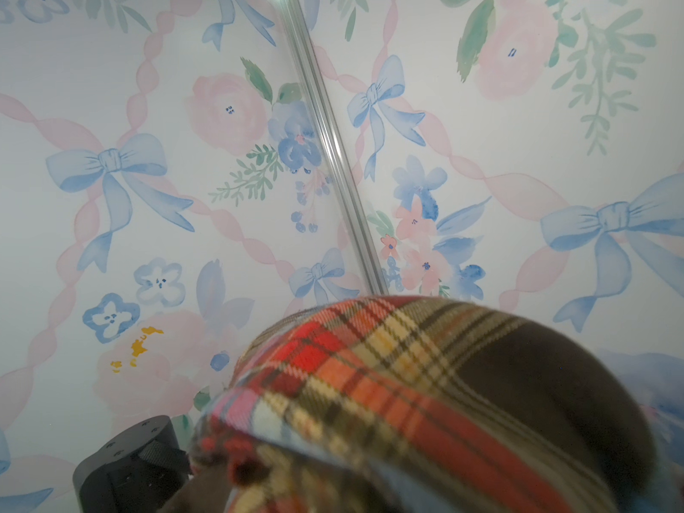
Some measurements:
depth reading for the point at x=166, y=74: 45.0 cm
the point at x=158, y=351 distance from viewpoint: 41.2 cm
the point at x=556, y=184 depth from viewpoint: 38.0 cm
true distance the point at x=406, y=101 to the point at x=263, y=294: 40.4 cm
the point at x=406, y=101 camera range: 49.6 cm
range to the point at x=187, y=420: 43.0 cm
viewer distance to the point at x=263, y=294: 52.2 cm
